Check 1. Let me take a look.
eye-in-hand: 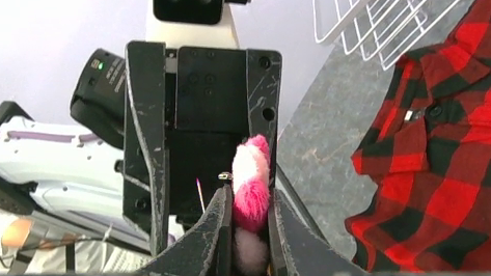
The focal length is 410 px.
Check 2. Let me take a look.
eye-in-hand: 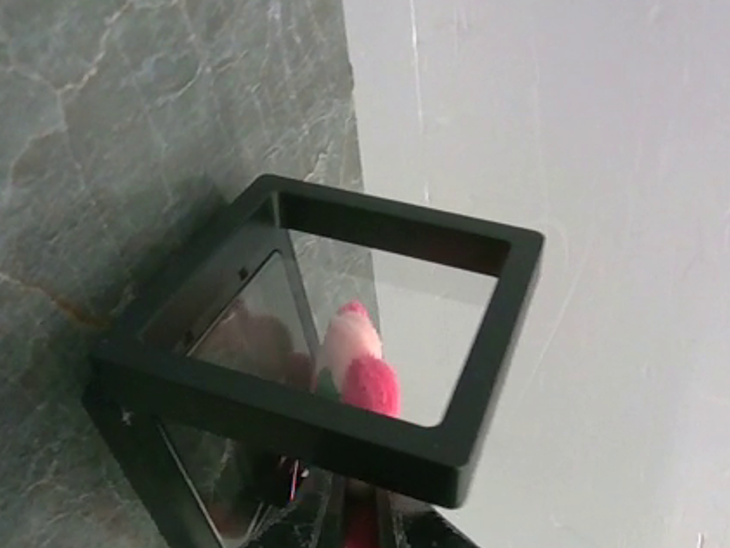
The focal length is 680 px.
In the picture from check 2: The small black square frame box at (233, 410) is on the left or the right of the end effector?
Left

